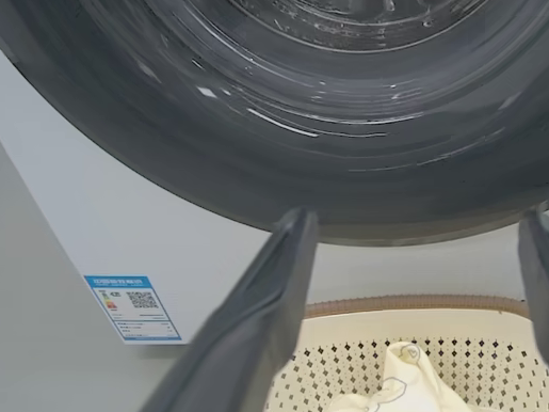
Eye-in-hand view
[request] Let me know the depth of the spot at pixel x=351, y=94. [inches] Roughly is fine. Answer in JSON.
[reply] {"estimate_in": 15}
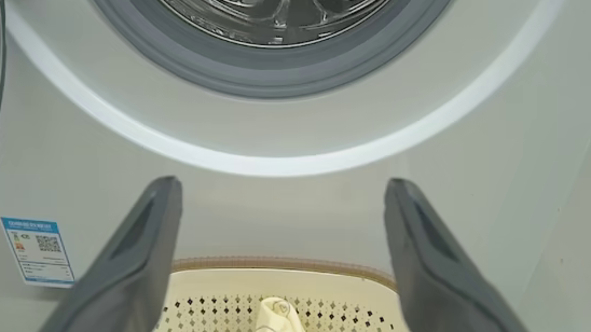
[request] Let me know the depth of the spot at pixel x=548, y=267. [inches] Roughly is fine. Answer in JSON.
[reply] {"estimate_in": 29}
